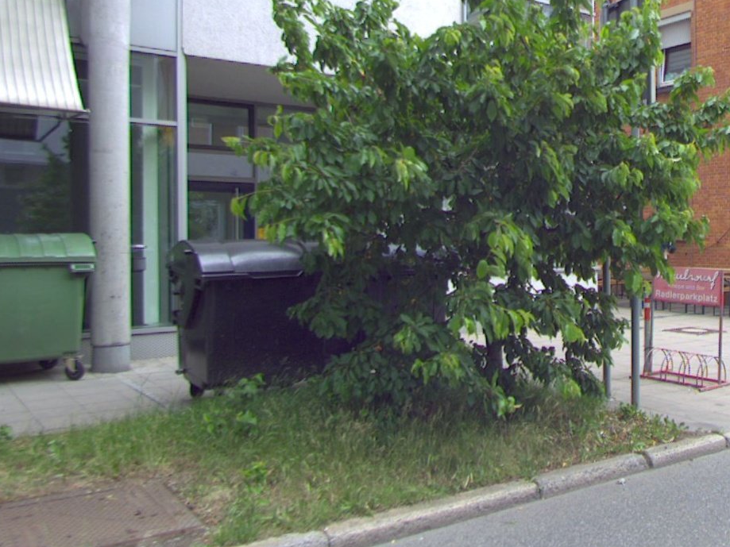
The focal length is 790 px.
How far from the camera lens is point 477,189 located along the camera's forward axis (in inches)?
211

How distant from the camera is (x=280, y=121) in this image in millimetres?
5065

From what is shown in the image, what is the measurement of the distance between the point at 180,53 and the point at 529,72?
19.9 ft

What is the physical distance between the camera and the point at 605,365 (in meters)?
8.99

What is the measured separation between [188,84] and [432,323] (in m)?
8.35

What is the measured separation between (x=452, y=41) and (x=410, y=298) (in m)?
1.98

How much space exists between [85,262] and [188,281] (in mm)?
2049

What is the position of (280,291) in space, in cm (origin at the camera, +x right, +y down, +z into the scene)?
(-70, 15, 711)

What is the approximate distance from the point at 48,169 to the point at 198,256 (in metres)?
8.46

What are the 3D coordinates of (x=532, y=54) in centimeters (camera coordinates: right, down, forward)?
(115, -145, 526)

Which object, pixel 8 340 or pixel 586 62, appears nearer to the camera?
pixel 586 62

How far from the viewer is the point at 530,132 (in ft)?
16.9

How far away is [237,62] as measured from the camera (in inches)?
422

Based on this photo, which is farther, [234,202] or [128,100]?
[128,100]

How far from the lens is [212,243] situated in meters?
7.00

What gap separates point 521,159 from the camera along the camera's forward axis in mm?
5124

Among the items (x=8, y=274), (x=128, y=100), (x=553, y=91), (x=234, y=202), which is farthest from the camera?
(x=128, y=100)

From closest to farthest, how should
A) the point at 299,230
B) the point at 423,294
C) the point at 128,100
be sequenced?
the point at 299,230 < the point at 423,294 < the point at 128,100

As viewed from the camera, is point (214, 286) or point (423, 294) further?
point (214, 286)

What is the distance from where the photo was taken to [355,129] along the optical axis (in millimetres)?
5417

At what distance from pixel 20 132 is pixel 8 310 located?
10.0 feet

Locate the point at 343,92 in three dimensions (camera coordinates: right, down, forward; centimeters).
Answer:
(-13, -113, 517)

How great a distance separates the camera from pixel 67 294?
28.3 feet
